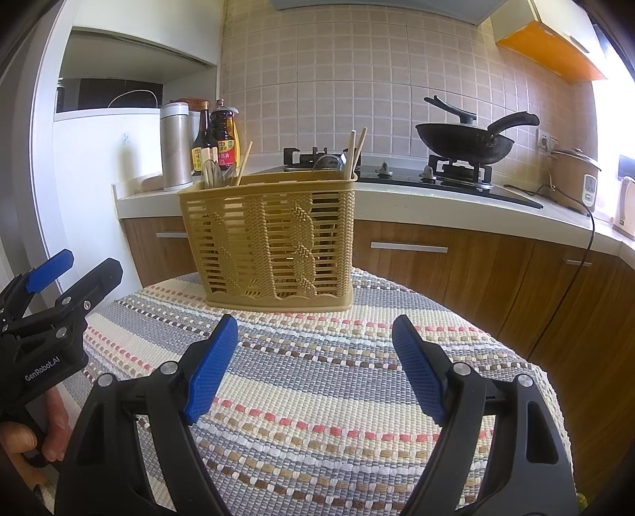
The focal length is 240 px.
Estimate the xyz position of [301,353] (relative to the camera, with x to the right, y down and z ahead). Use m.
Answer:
(-0.014, 0.090, 0.219)

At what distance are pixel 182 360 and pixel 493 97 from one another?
1.225 m

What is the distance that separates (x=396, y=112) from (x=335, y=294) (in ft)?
2.799

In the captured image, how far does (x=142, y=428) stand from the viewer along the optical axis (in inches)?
5.02

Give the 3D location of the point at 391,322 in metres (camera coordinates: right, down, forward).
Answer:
(0.081, 0.070, 0.250)

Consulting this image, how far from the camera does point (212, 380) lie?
0.078 meters

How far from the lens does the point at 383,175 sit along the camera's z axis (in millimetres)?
486

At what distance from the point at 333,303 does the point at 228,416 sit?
6.50 inches

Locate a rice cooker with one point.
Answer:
(570, 174)

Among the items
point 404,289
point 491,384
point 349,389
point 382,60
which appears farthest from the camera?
point 382,60

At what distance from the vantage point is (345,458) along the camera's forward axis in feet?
0.412

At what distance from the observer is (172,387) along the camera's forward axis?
61 mm

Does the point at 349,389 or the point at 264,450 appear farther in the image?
the point at 349,389

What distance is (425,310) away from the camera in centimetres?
26.2

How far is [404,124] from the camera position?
808 mm

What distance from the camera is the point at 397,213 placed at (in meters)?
0.381

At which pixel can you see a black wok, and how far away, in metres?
[463, 139], 0.481 metres

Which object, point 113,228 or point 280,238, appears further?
point 113,228

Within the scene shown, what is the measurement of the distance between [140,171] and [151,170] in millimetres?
45
